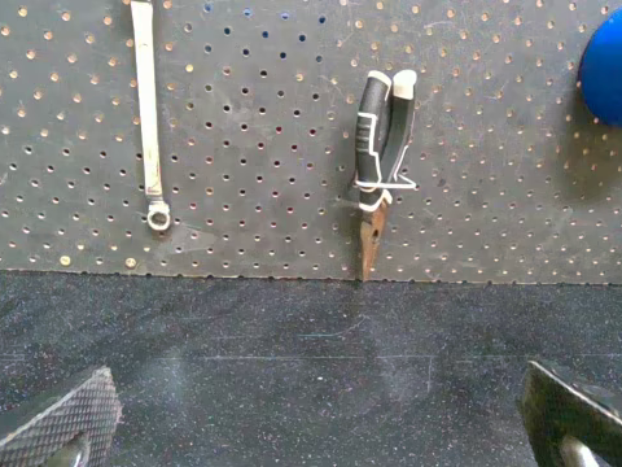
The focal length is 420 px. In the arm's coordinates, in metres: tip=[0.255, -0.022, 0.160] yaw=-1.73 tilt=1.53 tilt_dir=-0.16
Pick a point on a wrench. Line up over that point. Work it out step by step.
Wrench: pixel (145, 109)
Spot straight below the gripper: below the image
Offset right in the image ≈ -0.132 m
Offset up in the image ≈ 0.226 m
Image right, in the arm's axes = (cos(yaw), sin(yaw)) = (cos(-1.73), sin(-1.73)) = (-0.159, -0.987)
Image up, in the arm's axes = (-sin(yaw), cos(yaw)) = (0.987, -0.159)
Move = offset right * image right + offset up * image up = -0.132 * (-0.159, -0.987) + 0.226 * (0.987, -0.159) = (0.244, 0.094) m
New position = tip + move = (0.255, -0.022) + (0.244, 0.094) = (0.499, 0.072) m
Length of the move = sqrt(0.244^2 + 0.094^2) = 0.261 m
Lined up before the move (within 0.02 m)? 0.261 >= 0.02, so no
